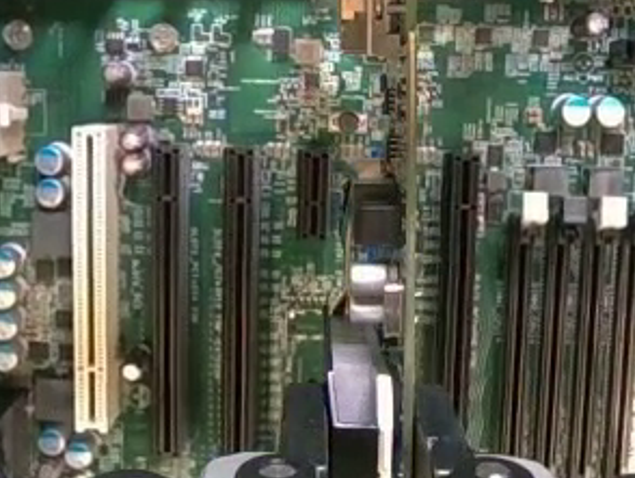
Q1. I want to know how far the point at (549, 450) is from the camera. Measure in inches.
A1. 9.9 inches

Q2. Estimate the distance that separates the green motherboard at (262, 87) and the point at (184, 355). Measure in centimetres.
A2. 8.0 centimetres

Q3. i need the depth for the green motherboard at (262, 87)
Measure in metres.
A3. 0.239 metres

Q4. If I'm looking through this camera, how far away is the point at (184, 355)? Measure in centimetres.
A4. 24.8 centimetres

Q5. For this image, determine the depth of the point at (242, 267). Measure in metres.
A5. 0.243 metres

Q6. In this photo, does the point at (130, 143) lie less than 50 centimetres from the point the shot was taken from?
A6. yes

